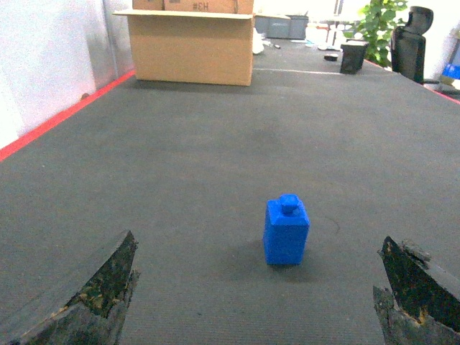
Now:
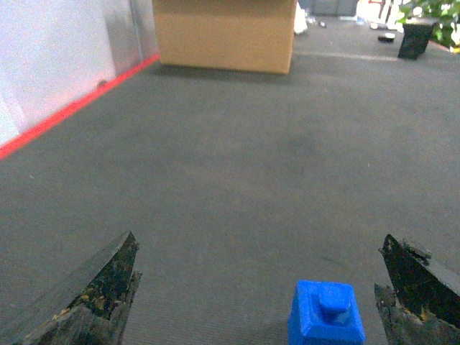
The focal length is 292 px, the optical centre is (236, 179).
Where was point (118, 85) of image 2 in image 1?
[100, 96]
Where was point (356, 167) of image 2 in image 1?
[307, 149]
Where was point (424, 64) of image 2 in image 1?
[360, 77]
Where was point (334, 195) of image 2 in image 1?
[292, 167]
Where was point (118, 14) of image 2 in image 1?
[98, 37]
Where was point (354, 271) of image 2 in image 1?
[308, 210]
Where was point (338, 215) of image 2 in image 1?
[295, 178]
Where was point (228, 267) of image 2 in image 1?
[217, 213]
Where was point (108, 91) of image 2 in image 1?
[92, 102]
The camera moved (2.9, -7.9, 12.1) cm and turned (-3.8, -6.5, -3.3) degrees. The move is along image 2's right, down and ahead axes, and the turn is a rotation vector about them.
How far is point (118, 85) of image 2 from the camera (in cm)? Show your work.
Match in image 1: (100, 96)
Lens distortion: small
With the camera's turn undone = (100, 96) rotated by (3.8, 6.5, 3.3) degrees = (141, 72)
Disparity in x = 141 − 118 = 23 px
Pixels from centre = 141 − 236 = -95 px
Depth = (focal length × move right − pixels from centre × move ahead) / disparity = (292 × 2.9 − (-95) × 12.1) / 23 = (846.8 − (-1149.5)) / 23 = 1996.3 / 23 = 86.8 cm
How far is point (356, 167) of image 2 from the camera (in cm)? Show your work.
Match in image 1: (307, 149)
Lens distortion: small
With the camera's turn undone = (307, 149) rotated by (3.8, 6.5, 3.3) degrees = (346, 133)
Disparity in y = 133 − 167 = -34 px
Pixels from centre = 133 − 179 = -46 px
Depth = (focal length × move down − pixels from centre × move ahead) / disparity = (292 × (-7.9) − (-46) × 12.1) / (-34) = (-2306.8 − (-556.6)) / (-34) = -1750.2 / (-34) = 51.5 cm
